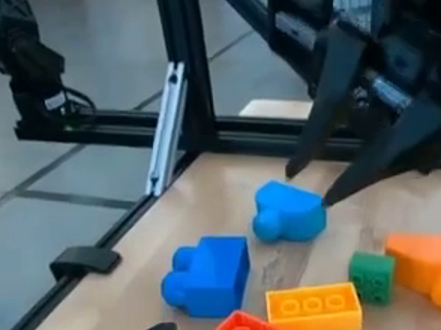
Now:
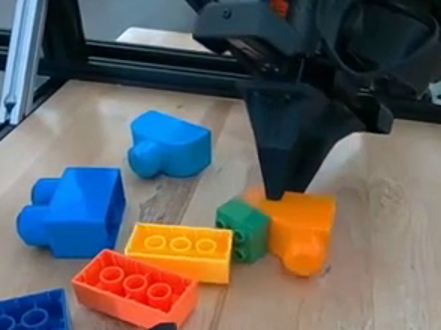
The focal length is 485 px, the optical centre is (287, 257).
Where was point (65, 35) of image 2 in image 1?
[199, 114]
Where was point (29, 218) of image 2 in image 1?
[171, 282]
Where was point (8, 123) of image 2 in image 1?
[152, 195]
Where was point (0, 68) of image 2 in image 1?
[148, 146]
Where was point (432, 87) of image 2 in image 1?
out of view
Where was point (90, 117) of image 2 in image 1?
[219, 187]
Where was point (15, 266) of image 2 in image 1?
hidden
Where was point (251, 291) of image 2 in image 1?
out of view
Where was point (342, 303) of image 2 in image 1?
out of view
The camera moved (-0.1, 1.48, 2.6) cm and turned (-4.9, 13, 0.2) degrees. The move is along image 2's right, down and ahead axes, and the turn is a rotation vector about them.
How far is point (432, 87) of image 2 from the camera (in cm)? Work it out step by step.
In image 1: out of view, so can't triangulate
Depth: about 51.8 cm
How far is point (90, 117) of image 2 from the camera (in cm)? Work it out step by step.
In image 1: (219, 187)
Lens distortion: small
Without the rotation = (219, 187) rotated by (4.9, -13, -0.2) degrees = (98, 139)
Shift in y = 139 - 117 = 22 px
Pixels from centre = 139 - 257 = -118 px
Depth = (focal length * move down - pixels from centre * move ahead) / shift = (485 * 1.48 - (-118) * 2.6) / 22 = (717.8 - (-306.8)) / 22 = 1024.6 / 22 = 46.6 cm
